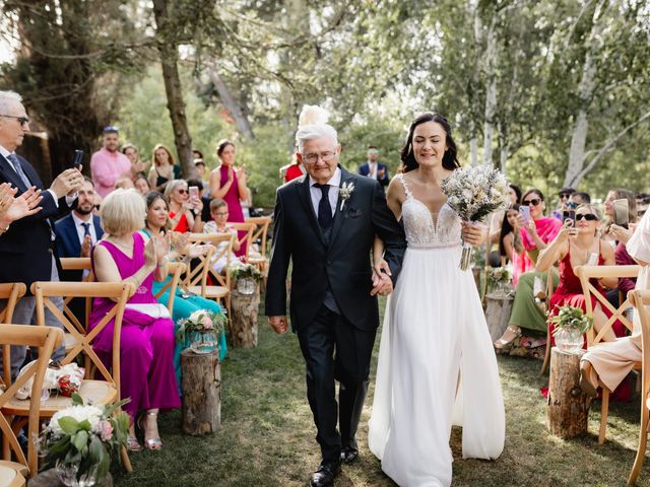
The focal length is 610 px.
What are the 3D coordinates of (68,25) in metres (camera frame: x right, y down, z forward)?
(-4.24, -3.60, 10.16)

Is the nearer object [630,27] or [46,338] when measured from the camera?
[46,338]

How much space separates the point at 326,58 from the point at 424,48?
13.4ft

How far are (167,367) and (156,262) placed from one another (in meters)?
0.74

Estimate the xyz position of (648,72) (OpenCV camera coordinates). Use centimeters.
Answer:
(577, -305, 1095)

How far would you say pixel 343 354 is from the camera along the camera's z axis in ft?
12.0

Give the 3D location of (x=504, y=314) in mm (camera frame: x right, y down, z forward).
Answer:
(1963, 773, 6730)

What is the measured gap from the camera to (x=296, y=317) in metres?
3.64

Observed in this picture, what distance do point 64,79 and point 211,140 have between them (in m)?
10.2

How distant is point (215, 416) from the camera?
4.43 m

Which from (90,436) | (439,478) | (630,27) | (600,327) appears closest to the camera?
(90,436)

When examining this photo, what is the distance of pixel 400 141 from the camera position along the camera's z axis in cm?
1920

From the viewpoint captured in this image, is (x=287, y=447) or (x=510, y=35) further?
(x=510, y=35)

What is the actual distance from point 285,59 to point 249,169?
603 centimetres

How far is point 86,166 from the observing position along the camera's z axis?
43.3ft

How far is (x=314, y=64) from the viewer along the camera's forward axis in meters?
13.6

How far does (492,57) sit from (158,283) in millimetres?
9358

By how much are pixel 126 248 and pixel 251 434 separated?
1.63 metres

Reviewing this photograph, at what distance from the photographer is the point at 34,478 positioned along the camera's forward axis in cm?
252

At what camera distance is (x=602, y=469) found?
3879mm

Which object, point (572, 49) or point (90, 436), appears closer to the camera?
point (90, 436)

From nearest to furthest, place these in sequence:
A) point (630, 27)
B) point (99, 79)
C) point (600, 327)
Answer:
point (600, 327) → point (630, 27) → point (99, 79)

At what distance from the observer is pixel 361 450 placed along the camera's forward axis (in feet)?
13.5
